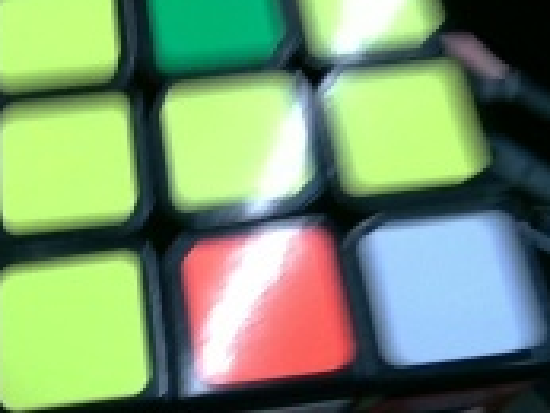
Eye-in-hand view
From where the picture was taken, pixel column 395, row 11 is about 3.6 in away.
From the lens, pixel column 344, row 303 is about 3.0 in away.
As the crow flies, pixel column 395, row 11 to pixel column 395, row 55 is 0.3 in.
Relative to the camera, pixel column 395, row 55 sits at a depth of 3.5 in.
The distance between the lens and pixel column 275, row 23 is 3.5 in.
The distance between the lens and pixel column 106, row 338 is 2.9 in.
Pixel column 430, row 271 lies at roughly 3.0 in from the camera.
A string stretched from pixel column 7, row 23 to pixel column 430, row 271 would measure 2.4 in.
